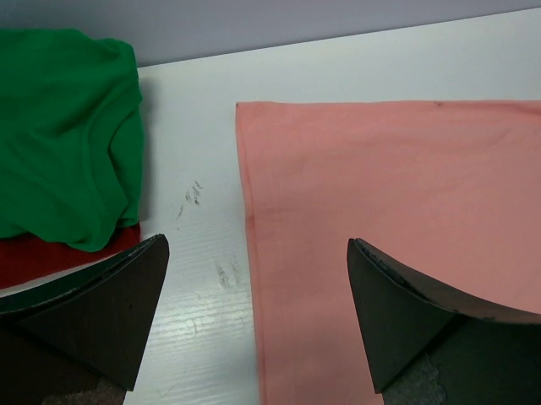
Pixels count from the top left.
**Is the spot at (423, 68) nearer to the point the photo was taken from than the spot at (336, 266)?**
No.

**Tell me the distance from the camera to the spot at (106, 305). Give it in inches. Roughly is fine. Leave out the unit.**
4

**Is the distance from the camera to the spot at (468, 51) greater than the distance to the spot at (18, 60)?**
Yes.

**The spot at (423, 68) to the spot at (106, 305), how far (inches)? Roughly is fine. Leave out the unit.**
17

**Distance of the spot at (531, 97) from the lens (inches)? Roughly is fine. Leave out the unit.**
15

